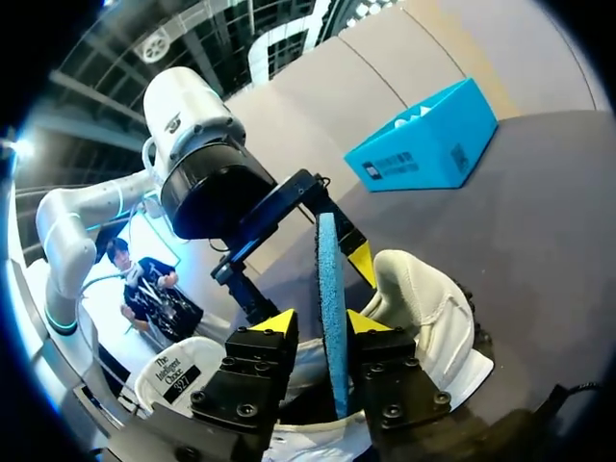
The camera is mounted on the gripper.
Q: Could you estimate how much farther the surface at x=410, y=240 is from the camera than the insole near x=332, y=279?
A: The difference in camera distance, the surface at x=410, y=240 minus the insole near x=332, y=279, is 23 centimeters.
Q: If you measured from the camera, would the surface at x=173, y=237 or the sneaker near x=423, y=308 be closer?
A: For the surface at x=173, y=237 versus the sneaker near x=423, y=308, closer to the camera is the sneaker near x=423, y=308.
Q: Is the surface at x=374, y=235 less than 27 centimeters away from where the picture was taken?
A: no
Q: Tell me how far into the scene the surface at x=304, y=283 sits, measured from the camera.
A: The photo places the surface at x=304, y=283 at a depth of 46 centimeters.
Q: What distance separates the surface at x=291, y=335 from the camera?
A: Seen from the camera, the surface at x=291, y=335 lies at a depth of 10 centimeters.
Q: The surface at x=158, y=261 — depth?
A: The camera is separated from the surface at x=158, y=261 by 127 centimeters.
Q: How far from the camera would you say the surface at x=328, y=112 is?
A: The surface at x=328, y=112 lies at roughly 157 centimeters from the camera.
Q: Roughly how far is the surface at x=328, y=112 from the sneaker near x=423, y=308 in the actual scene?
A: A string stretched from the surface at x=328, y=112 to the sneaker near x=423, y=308 would measure 188 centimeters.
